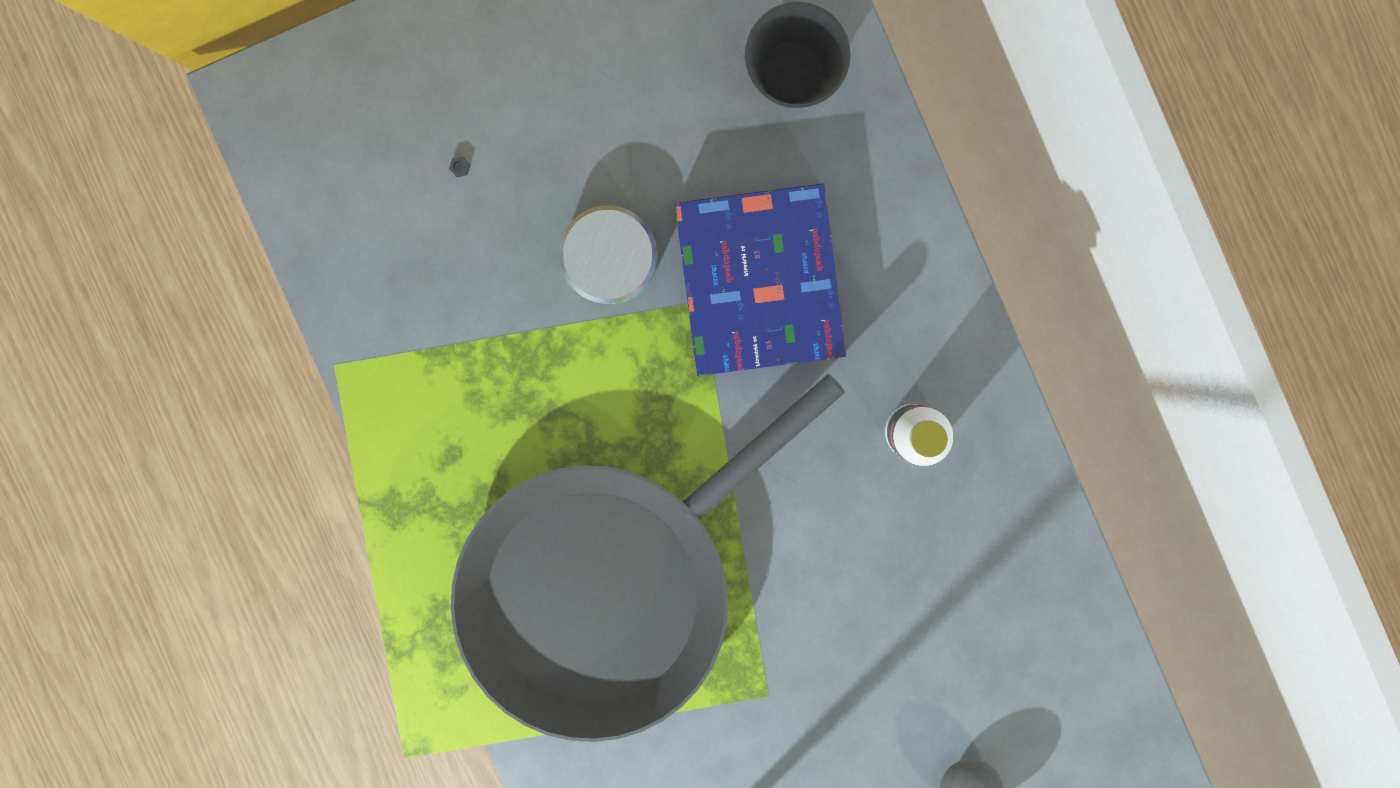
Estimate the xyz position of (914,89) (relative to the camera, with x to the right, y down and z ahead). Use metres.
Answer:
(0.262, -0.371, 2.247)

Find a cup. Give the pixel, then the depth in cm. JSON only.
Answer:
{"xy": [797, 54], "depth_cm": 161.6}

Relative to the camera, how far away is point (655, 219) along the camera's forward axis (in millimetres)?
1625

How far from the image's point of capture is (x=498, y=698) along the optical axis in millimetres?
1597

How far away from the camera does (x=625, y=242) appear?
1.59 m

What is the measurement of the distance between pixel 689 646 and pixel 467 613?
0.20 metres

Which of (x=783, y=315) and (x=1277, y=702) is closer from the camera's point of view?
(x=783, y=315)

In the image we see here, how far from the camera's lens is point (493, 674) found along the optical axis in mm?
1610

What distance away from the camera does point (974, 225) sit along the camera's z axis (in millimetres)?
2244

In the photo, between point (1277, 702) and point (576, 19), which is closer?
point (576, 19)

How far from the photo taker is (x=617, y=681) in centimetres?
163.4

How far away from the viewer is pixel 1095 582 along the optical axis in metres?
1.64

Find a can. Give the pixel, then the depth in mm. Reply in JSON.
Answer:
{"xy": [608, 254], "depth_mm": 1591}

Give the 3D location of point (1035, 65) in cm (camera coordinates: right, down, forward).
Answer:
(28.9, -28.3, 158.6)

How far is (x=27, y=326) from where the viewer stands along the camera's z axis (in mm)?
2474

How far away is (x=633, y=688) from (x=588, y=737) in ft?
0.21

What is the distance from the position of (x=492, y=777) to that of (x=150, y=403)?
68.3 cm

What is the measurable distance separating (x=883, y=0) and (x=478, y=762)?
44.75 inches
